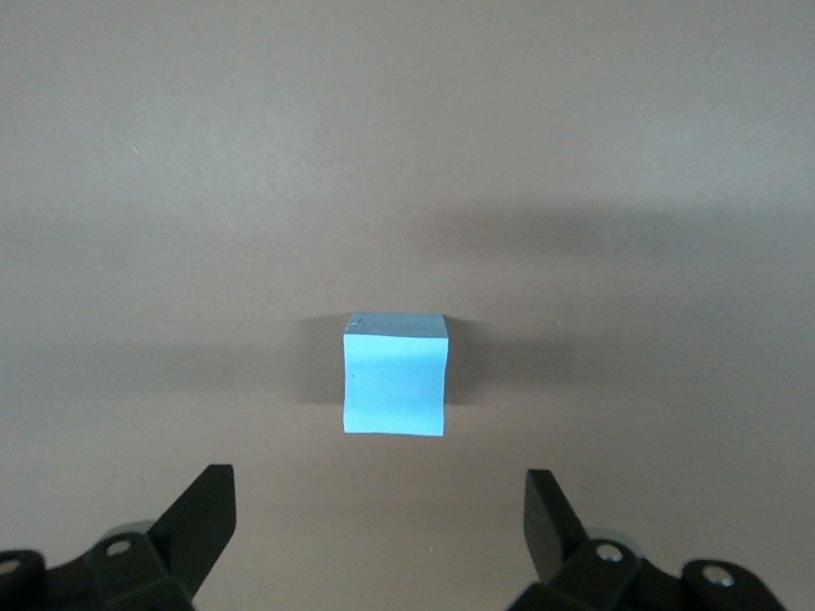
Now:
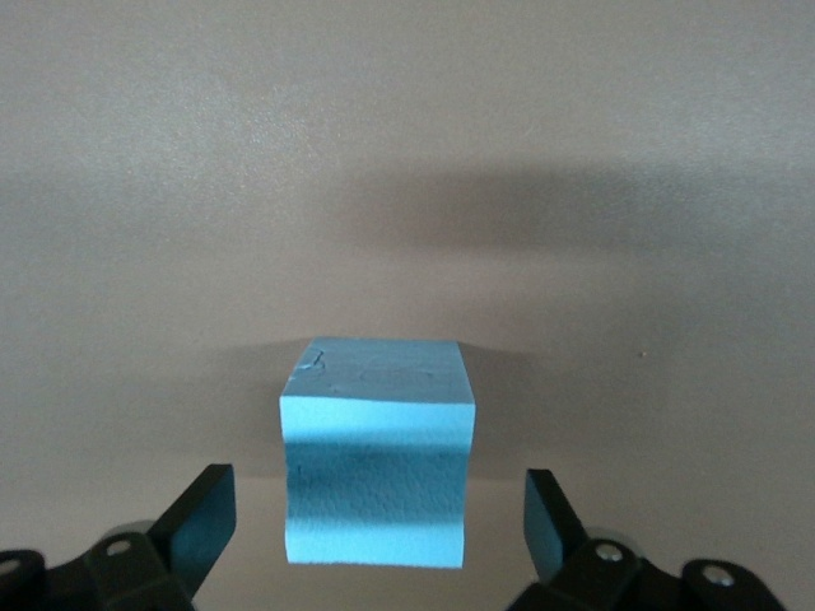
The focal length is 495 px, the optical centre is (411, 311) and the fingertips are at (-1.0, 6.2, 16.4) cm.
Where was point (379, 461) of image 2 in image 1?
[396, 370]
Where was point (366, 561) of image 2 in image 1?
[388, 431]
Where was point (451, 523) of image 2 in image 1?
[434, 406]
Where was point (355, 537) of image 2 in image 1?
[382, 417]
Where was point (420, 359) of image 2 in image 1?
[419, 322]
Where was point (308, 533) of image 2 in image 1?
[356, 415]
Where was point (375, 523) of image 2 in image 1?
[393, 408]
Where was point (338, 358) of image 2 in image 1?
[371, 320]
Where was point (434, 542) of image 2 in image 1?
[427, 421]
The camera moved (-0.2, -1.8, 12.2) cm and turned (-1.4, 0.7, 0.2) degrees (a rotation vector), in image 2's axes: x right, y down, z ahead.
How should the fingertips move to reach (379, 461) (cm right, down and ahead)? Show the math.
Same point in image 1: (396, 370)
Lens distortion: small
Corrected for the turn = (396, 370) rotated by (1.4, -0.7, -0.2) degrees = (390, 358)
Parallax in y = 358 − 461 = -103 px
Pixels from centre = 358 − 311 = 47 px
Depth = (focal length × move down − pixels from centre × move ahead) ÷ parallax = (495 × (-1.8) − 47 × 12.2) ÷ (-103) = (-891 − 573.4) ÷ (-103) = -1464.4 ÷ (-103) = 14.2 cm
Right of the camera = (x − centre x) × depth ÷ focal length = (379 − 411) × 14.2 ÷ 495 = -0.9 cm
Down from the camera = (y − centre y) × depth ÷ focal length = (461 − 311) × 14.2 ÷ 495 = 4.3 cm
Offset = (right, down, depth) − fingertips = (-0.9, 4.3, 14.2) − (-1.0, 6.2, 16.4) = (0.1, -1.9, -2.2) cm
Would the fingertips close on that exact spot? no
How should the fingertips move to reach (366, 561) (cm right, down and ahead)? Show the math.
Same point in image 1: (388, 431)
Lens distortion: small
Corrected for the turn = (388, 431) rotated by (1.4, -0.7, -0.2) degrees = (382, 418)
Parallax in y = 418 − 561 = -143 px
Pixels from centre = 418 − 311 = 107 px
Depth = (focal length × move down − pixels from centre × move ahead) ÷ parallax = (495 × (-1.8) − 107 × 12.2) ÷ (-143) = (-891 − 1305.4) ÷ (-143) = -2196.4 ÷ (-143) = 15.4 cm
Right of the camera = (x − centre x) × depth ÷ focal length = (366 − 411) × 15.4 ÷ 495 = -1.4 cm
Down from the camera = (y − centre y) × depth ÷ focal length = (561 − 311) × 15.4 ÷ 495 = 7.8 cm
Offset = (right, down, depth) − fingertips = (-1.4, 7.8, 15.4) − (-1.0, 6.2, 16.4) = (-0.4, 1.6, -1.0) cm
Would the fingertips close on that exact spot? maybe
